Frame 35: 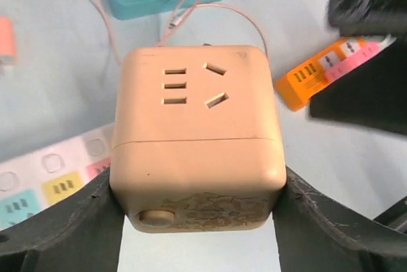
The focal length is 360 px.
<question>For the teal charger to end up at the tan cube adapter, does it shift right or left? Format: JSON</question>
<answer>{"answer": "right"}</answer>
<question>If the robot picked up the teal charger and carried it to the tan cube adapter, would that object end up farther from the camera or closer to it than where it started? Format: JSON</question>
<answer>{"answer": "closer"}</answer>
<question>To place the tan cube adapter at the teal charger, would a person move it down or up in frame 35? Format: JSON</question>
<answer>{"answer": "up"}</answer>
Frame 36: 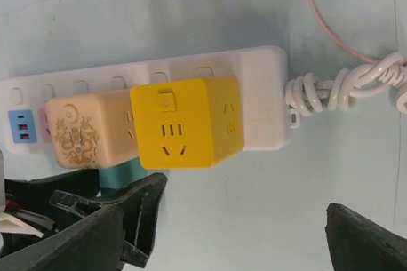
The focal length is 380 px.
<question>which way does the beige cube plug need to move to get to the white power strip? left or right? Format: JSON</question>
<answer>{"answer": "right"}</answer>
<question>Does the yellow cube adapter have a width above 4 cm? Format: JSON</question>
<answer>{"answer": true}</answer>
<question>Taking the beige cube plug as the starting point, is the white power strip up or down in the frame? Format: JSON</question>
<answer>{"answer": "up"}</answer>
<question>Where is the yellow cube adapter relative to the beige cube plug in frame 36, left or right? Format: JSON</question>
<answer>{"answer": "right"}</answer>
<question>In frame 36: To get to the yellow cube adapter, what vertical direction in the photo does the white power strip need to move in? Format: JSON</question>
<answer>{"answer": "down"}</answer>
